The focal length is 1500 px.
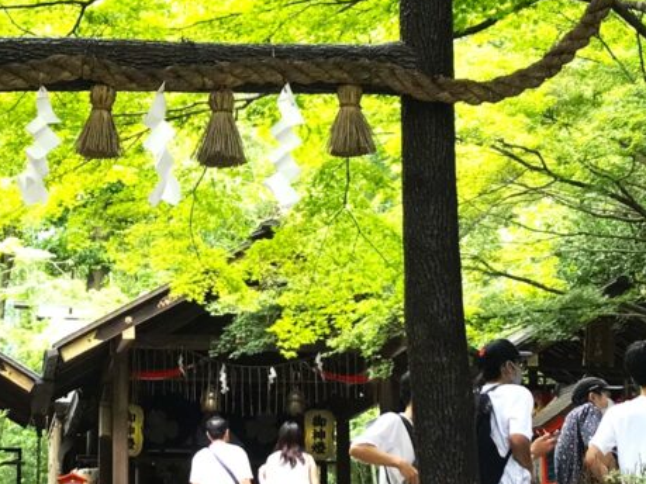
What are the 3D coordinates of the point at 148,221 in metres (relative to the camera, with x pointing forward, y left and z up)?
(15.08, 1.76, 0.21)

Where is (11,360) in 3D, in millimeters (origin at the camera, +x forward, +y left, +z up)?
(19797, 4156, -1596)

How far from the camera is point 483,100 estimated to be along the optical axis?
824cm

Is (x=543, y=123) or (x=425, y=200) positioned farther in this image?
(x=543, y=123)

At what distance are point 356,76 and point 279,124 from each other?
69 cm

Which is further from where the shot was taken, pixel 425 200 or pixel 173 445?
pixel 173 445

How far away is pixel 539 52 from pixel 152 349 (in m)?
7.79

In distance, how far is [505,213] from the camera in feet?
50.7

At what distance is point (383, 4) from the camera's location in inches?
482

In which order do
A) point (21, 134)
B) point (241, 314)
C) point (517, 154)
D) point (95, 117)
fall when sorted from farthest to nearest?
point (241, 314)
point (517, 154)
point (21, 134)
point (95, 117)

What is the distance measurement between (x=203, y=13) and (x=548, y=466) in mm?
8090

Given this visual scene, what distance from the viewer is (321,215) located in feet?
46.7

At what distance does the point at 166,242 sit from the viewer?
15347 mm

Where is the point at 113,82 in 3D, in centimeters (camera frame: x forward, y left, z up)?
(807, 114, 87)

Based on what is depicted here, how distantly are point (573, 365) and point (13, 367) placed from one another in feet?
24.4

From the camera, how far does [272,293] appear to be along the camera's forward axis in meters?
17.0

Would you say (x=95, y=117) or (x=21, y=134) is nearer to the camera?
(x=95, y=117)

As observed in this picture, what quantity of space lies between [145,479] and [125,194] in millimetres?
8707

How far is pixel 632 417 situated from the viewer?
7824mm

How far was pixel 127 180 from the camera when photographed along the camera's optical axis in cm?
1383

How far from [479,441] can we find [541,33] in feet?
22.3

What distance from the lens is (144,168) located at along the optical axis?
13478 millimetres

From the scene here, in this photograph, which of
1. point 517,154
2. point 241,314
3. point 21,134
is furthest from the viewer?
point 241,314
